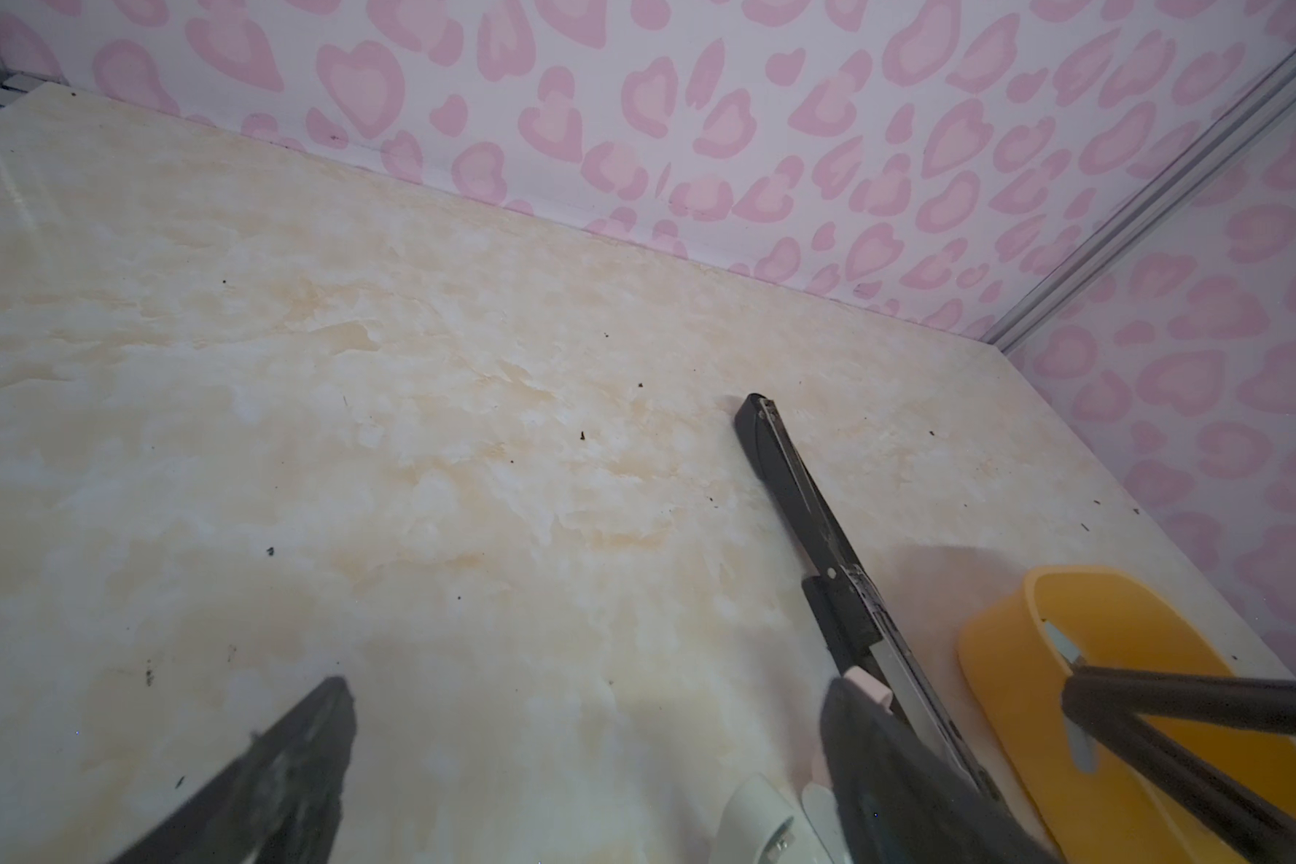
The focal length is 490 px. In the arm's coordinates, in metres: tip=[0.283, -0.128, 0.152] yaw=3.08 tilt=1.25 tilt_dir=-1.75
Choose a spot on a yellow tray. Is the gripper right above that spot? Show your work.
Yellow tray: pixel (1108, 816)
Where the gripper would land: (456, 822)
Error right in the picture ≈ 0.318 m
Error up in the picture ≈ 0.006 m
Picture right, in the arm's axes = (cos(yaw), sin(yaw)) = (cos(3.08), sin(3.08)) = (-0.998, 0.062)
Picture up, in the arm's axes = (-sin(yaw), cos(yaw)) = (-0.062, -0.998)
Move = error right · picture right + error up · picture up = 0.318 · (-0.998, 0.062) + 0.006 · (-0.062, -0.998) = (-0.318, 0.014) m
Target = tip + move = (0.283, -0.128) + (-0.318, 0.014) = (-0.035, -0.114) m
Length of the move = √((-0.318)² + 0.014²) = 0.318 m
Lined up (within 0.02 m)? 0.318 ≥ 0.02, so no
